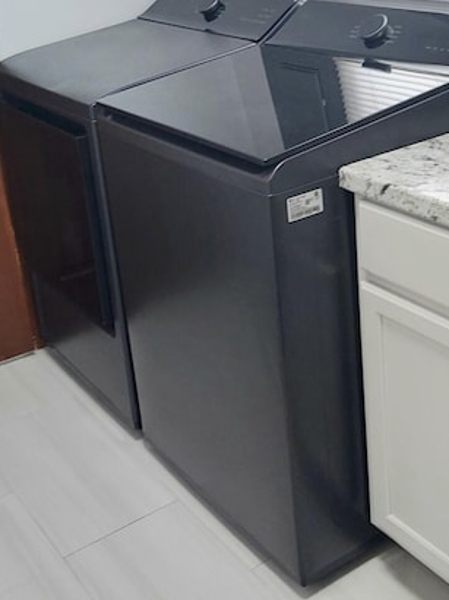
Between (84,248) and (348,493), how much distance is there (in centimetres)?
91

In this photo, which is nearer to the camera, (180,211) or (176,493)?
(180,211)

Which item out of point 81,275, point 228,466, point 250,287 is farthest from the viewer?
point 81,275

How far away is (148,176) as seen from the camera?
193 cm

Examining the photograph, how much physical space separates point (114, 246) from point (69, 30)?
867mm

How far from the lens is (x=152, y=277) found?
2.06 meters

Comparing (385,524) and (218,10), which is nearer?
(385,524)

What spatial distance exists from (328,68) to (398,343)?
672mm

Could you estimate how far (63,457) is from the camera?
244cm

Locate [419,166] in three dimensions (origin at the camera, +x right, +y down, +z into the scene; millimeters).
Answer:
(333, -229, 1544)

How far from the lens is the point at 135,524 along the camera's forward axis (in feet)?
7.12

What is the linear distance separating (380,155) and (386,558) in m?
0.88

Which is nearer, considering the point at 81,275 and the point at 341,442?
the point at 341,442

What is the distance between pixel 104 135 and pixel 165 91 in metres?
0.18

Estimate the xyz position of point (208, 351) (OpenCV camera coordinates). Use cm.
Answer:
(-3, 11, 193)

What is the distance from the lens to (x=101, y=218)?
2.22 m

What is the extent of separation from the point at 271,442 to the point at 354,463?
184mm

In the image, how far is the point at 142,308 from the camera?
216cm

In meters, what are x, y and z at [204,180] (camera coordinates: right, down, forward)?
(-0.04, -0.23, 1.72)

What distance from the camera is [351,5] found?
2153 mm

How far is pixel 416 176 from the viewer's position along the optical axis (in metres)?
1.50

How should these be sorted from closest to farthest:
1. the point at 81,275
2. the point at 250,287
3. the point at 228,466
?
the point at 250,287 < the point at 228,466 < the point at 81,275

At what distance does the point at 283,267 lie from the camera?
1.60 m
